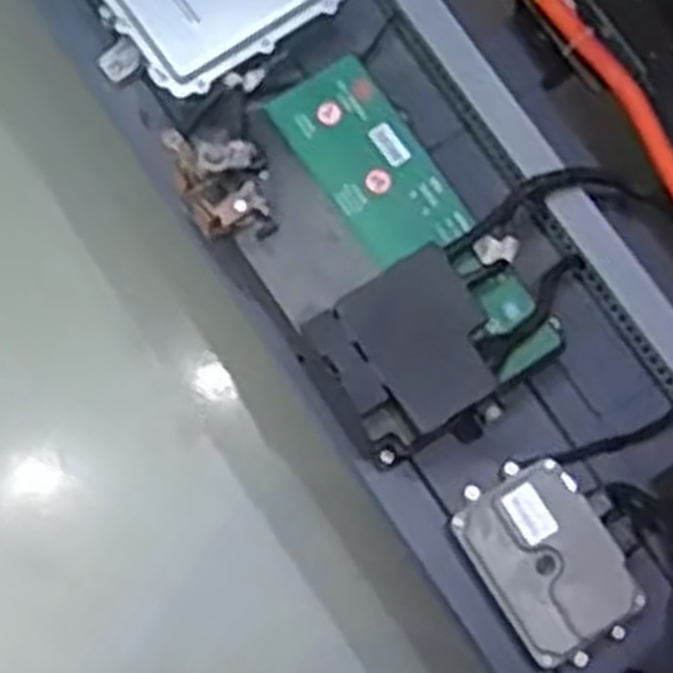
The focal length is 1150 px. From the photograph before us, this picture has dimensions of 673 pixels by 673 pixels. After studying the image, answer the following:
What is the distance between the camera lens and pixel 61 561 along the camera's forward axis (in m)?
1.466

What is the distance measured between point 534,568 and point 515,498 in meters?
0.064

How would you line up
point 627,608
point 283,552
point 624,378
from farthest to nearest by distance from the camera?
point 283,552 > point 624,378 > point 627,608

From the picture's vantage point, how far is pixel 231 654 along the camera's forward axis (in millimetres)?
1350

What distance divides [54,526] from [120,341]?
10.31 inches

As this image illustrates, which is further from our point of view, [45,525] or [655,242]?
[45,525]

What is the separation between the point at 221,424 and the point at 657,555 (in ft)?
2.025

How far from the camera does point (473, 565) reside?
1.031 meters

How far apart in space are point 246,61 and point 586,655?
633 mm

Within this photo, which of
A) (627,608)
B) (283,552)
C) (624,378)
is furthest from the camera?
(283,552)

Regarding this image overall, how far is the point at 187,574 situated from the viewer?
1399 mm

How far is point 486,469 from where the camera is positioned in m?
1.060

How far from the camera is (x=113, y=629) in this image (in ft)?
4.595

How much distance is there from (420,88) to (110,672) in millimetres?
780

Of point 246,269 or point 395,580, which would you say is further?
point 395,580

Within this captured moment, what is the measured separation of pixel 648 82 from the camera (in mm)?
1124

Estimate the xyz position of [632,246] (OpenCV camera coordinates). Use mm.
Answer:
(292, -88, 1141)

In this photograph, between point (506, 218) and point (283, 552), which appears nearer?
point (506, 218)

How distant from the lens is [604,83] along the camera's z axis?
1.112 m

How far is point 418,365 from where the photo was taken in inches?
39.60

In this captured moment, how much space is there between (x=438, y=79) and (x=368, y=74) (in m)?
0.071

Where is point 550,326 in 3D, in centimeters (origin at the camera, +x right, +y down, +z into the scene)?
(19.7, -0.9, 105.6)

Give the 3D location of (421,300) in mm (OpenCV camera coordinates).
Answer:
(75, -32, 1013)
